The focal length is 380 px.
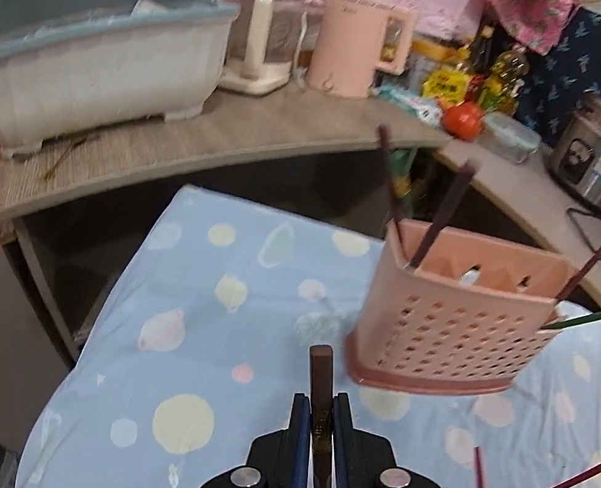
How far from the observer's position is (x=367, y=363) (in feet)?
1.04

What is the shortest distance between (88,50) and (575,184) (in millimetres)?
981

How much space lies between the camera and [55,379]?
0.64m

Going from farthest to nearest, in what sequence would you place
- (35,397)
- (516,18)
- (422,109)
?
(516,18), (422,109), (35,397)

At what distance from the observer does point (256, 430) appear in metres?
0.28

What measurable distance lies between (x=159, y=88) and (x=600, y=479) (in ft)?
2.45

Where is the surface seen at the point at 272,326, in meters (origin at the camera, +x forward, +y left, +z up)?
(0.361, 0.028, -0.080)

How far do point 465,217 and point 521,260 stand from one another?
57.6 centimetres

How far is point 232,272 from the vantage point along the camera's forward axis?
40.3cm

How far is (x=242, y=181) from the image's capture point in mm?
1013

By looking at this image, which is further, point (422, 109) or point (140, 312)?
point (422, 109)

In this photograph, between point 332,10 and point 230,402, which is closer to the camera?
point 230,402

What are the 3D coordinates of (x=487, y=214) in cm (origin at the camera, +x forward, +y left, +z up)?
(77.2, -41.2, 7.8)

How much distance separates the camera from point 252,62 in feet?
2.12

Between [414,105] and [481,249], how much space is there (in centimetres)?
61.8

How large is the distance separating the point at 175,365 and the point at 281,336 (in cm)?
10.4

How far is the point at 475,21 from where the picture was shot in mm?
965

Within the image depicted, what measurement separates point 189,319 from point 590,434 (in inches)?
18.25

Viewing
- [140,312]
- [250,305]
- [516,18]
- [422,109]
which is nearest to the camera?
[140,312]

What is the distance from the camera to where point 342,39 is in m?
0.71

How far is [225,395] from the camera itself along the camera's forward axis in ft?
0.97

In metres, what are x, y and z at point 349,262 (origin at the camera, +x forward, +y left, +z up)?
(0.441, -0.057, -0.021)
